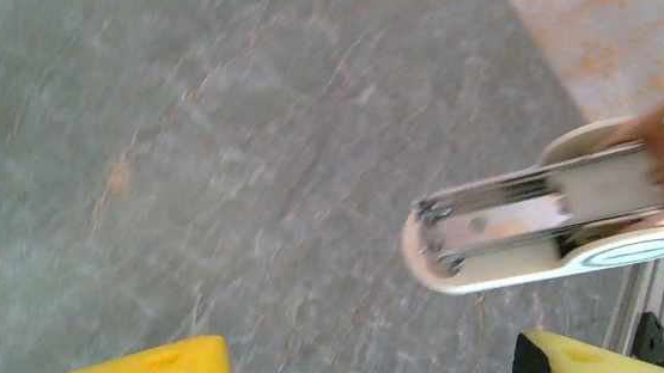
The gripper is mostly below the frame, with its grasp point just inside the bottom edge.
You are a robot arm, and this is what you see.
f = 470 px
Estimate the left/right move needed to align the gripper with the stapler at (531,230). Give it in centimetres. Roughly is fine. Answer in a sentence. The arm's lateral step to align the jaws with the stapler at (531,230) is 4 centimetres to the right.
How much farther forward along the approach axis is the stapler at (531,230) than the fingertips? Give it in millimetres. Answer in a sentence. The forward distance from the fingertips along the approach axis to the stapler at (531,230) is 24 millimetres.
